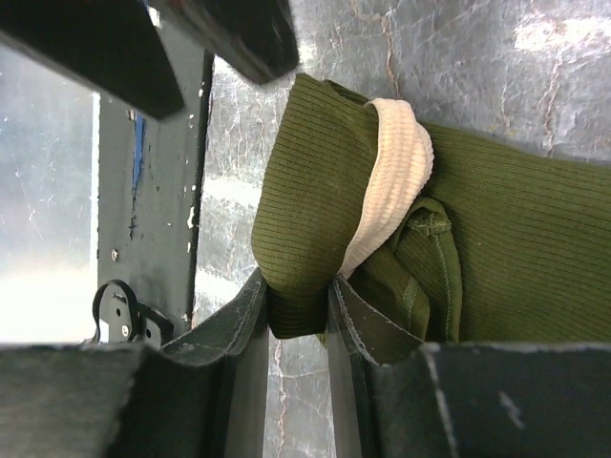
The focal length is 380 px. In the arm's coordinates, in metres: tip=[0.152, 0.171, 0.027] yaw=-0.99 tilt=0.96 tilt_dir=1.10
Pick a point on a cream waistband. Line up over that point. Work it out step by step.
Cream waistband: pixel (393, 176)
Spot straight below the gripper: (327, 273)
Error right in the image ~ 0.043 m
Error up in the image ~ 0.040 m
Image right, in the arm's axes = (cos(yaw), sin(yaw)) = (cos(-0.99), sin(-0.99)) = (0.549, -0.836)
Image up, in the arm's axes = (-sin(yaw), cos(yaw)) = (0.836, 0.549)
Move = error right * image right + error up * image up = 0.043 * (0.549, -0.836) + 0.040 * (0.836, 0.549) = (0.057, -0.014) m
Goal = tip + move = (0.152, 0.171) + (0.057, -0.014) = (0.209, 0.157) m
Length of the move = sqrt(0.057**2 + (-0.014)**2) = 0.059 m
Already lined up (within 0.02 m)? 0.059 >= 0.02, so no
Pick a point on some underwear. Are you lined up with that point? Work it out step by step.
Underwear: pixel (496, 219)
Spot straight below the gripper: (327, 273)
Error right in the image ~ 0.069 m
Error up in the image ~ 0.027 m
Image right, in the arm's axes = (cos(yaw), sin(yaw)) = (cos(-0.99), sin(-0.99)) = (0.549, -0.836)
Image up, in the arm's axes = (-sin(yaw), cos(yaw)) = (0.836, 0.549)
Move = error right * image right + error up * image up = 0.069 * (0.549, -0.836) + 0.027 * (0.836, 0.549) = (0.060, -0.043) m
Goal = tip + move = (0.152, 0.171) + (0.060, -0.043) = (0.212, 0.128) m
Length of the move = sqrt(0.060**2 + (-0.043)**2) = 0.074 m
Lined up (within 0.02 m)? 0.074 >= 0.02, so no
